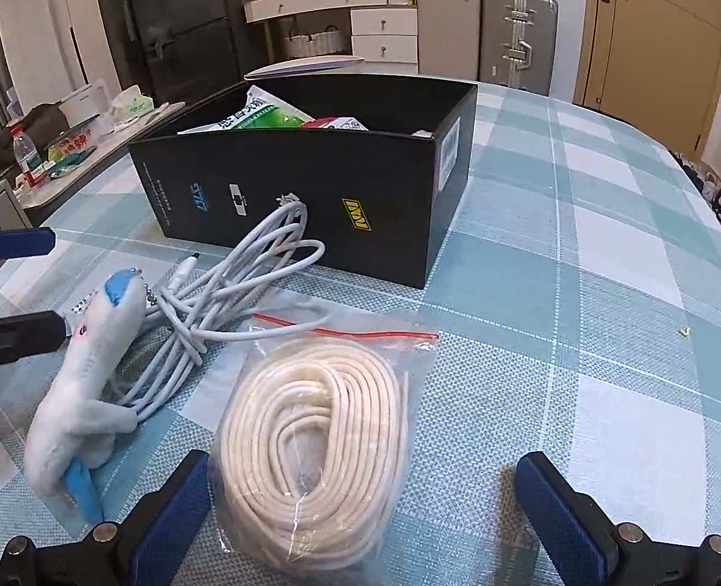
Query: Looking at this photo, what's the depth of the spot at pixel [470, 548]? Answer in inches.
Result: 3.5
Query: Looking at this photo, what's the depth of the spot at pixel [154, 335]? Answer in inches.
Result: 6.4
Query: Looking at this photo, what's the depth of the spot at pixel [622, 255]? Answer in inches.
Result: 7.4
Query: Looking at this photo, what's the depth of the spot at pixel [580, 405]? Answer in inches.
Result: 4.8
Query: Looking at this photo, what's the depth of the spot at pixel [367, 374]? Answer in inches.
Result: 4.5
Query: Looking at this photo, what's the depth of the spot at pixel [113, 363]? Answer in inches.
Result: 4.2
